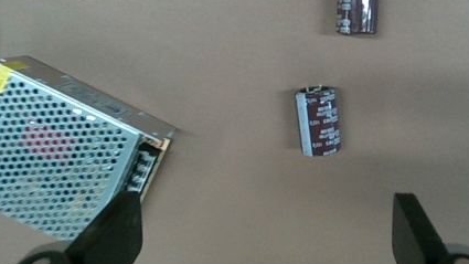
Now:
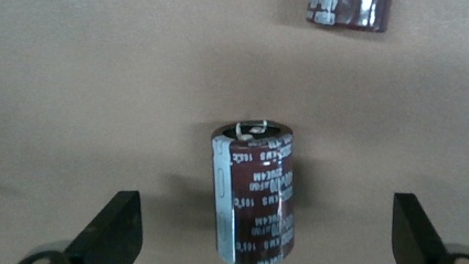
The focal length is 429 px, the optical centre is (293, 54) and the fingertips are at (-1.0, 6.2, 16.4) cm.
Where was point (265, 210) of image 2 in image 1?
[325, 126]
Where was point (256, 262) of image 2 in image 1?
[323, 152]
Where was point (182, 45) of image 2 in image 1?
[273, 50]
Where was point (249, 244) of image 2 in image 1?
[319, 143]
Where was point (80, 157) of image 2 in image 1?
[226, 114]
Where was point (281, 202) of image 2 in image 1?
[333, 122]
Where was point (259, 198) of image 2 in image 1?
[321, 120]
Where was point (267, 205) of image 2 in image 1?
[325, 123]
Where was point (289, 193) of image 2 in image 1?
[336, 118]
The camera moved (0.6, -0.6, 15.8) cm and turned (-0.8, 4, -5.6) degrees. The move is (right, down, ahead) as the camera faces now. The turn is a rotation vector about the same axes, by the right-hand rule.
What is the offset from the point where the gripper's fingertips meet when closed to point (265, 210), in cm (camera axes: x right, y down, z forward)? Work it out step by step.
Match in image 1: (325, 126)
Lens distortion: small
With the camera's turn undone = (325, 126) rotated by (0.8, -4, 5.6) degrees = (288, 121)
Disparity in y = 121 - 210 = -89 px
Pixels from centre = 121 - 54 = 67 px
Depth = (focal length · move down - pixels from centre · move ahead) / disparity = (429 · (-0.6) - 67 · 15.8) / (-89) = (-257.4 - 1058.6) / (-89) = -1316 / (-89) = 14.8 cm
Right of the camera = (x - centre x) · depth / focal length = (265 - 293) · 14.8 / 429 = -1.0 cm
Down from the camera = (y - centre y) · depth / focal length = (210 - 54) · 14.8 / 429 = 5.4 cm
From the fingertips = (right, down, depth) - fingertips = (-1.0, 5.4, 14.8) - (-1.0, 6.2, 16.4) = (0.0, -0.8, -1.6) cm
If I closed now, would that point be between the fingertips? yes
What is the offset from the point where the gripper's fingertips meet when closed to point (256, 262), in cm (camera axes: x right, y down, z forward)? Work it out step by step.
Match in image 1: (323, 152)
Lens distortion: small
With the camera's turn undone = (323, 152) rotated by (0.8, -4, 5.6) degrees = (284, 147)
Disparity in y = 147 - 262 = -115 px
Pixels from centre = 147 - 54 = 93 px
Depth = (focal length · move down - pixels from centre · move ahead) / disparity = (429 · (-0.6) - 93 · 15.8) / (-115) = (-257.4 - 1469.4) / (-115) = -1726.8 / (-115) = 15.0 cm
Right of the camera = (x - centre x) · depth / focal length = (256 - 293) · 15.0 / 429 = -1.3 cm
Down from the camera = (y - centre y) · depth / focal length = (262 - 54) · 15.0 / 429 = 7.3 cm
From the fingertips = (right, down, depth) - fingertips = (-1.3, 7.3, 15.0) - (-1.0, 6.2, 16.4) = (-0.3, 1.1, -1.4) cm
If I closed now, would that point be between the fingertips? yes
